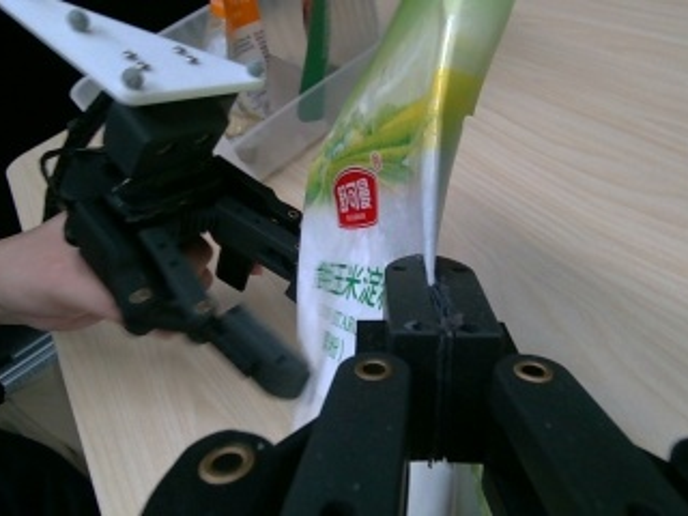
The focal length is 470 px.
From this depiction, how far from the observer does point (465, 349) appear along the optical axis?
0.238 ft

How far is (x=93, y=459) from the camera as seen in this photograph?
282 millimetres

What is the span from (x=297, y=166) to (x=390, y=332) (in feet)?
1.109

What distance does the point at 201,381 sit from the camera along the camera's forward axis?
0.961ft

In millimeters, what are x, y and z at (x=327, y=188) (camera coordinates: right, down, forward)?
(-5, -24, 164)

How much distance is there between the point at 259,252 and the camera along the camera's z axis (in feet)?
0.747

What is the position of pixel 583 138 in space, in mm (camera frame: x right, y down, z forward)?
(172, -86, 323)

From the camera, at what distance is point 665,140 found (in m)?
0.299

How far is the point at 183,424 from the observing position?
0.909 ft

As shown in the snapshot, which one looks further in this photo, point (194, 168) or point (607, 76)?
point (607, 76)

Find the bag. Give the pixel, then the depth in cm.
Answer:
(375, 203), 13.4 cm

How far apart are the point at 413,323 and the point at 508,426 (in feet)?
0.073

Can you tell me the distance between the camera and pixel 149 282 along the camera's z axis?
7.26 inches

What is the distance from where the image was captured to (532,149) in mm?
331

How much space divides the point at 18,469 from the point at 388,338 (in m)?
0.398

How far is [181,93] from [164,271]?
7.0 centimetres

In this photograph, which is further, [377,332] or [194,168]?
[194,168]
